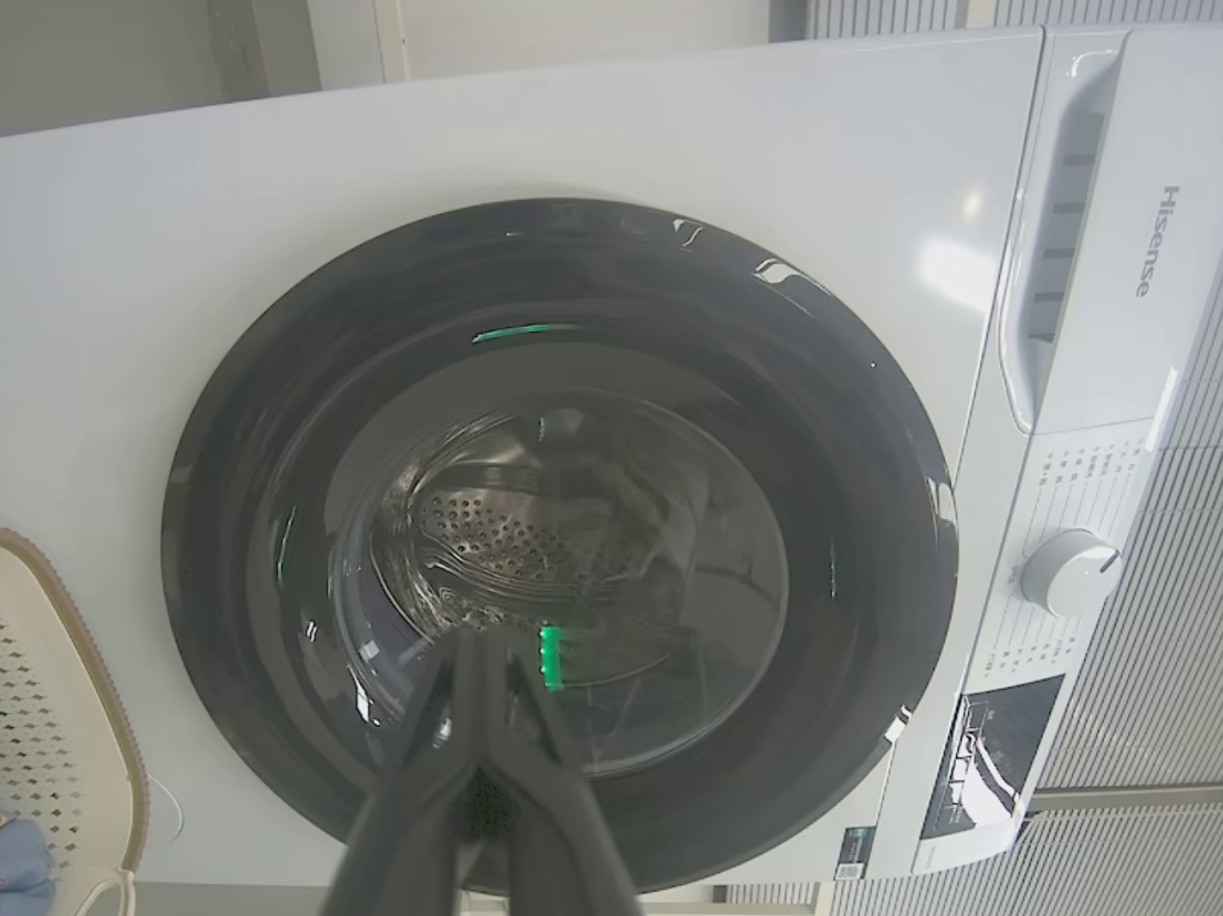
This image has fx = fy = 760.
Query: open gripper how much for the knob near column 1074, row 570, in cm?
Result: Approximately 5.2cm
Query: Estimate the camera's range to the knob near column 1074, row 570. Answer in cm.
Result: Approximately 45.8cm
